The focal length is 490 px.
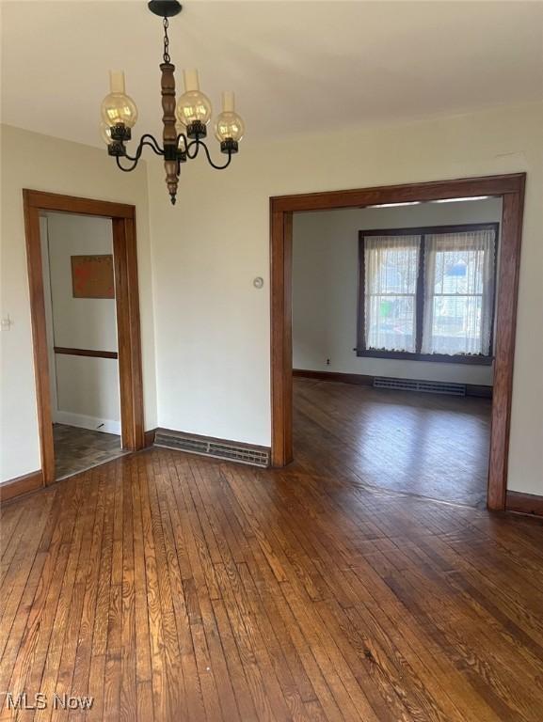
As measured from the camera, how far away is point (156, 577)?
265 centimetres

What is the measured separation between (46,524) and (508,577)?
280cm

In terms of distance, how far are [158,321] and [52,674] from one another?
3.19 m

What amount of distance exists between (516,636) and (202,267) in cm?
345

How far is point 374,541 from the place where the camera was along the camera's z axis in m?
3.00

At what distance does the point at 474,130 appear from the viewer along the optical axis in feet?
10.5

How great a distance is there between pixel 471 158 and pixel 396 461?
2.49 m

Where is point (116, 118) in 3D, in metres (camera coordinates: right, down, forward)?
(-0.61, -0.95, 1.94)

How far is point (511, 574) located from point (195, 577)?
169cm

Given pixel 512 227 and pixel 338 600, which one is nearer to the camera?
pixel 338 600

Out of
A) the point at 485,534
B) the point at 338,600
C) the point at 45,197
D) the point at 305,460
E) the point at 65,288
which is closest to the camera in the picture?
the point at 338,600

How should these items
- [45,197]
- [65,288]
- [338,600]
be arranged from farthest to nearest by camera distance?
[65,288]
[45,197]
[338,600]

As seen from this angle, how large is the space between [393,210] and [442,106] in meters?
3.95

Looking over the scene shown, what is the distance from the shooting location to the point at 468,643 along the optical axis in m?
2.16

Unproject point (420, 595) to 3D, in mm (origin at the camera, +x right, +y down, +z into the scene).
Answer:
(747, 1179, 2482)

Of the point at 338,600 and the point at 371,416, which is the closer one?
the point at 338,600

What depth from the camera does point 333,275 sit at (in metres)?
7.62

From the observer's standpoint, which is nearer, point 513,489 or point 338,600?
point 338,600

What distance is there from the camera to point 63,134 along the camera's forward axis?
364 cm

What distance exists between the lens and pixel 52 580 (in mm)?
2629

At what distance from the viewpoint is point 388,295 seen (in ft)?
23.5

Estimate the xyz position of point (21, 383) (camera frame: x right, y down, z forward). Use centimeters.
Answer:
(-183, 16, 361)

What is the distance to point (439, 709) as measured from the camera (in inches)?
72.0
